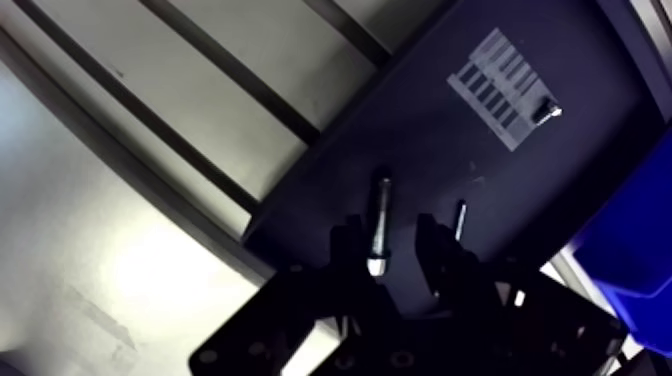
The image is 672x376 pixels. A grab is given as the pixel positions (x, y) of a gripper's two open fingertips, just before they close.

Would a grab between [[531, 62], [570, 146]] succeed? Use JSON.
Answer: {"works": true}

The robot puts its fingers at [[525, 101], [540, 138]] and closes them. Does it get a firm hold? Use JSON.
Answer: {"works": false, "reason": "slips"}

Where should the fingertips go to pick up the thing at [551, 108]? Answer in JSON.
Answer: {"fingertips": [[531, 72], [563, 143]]}

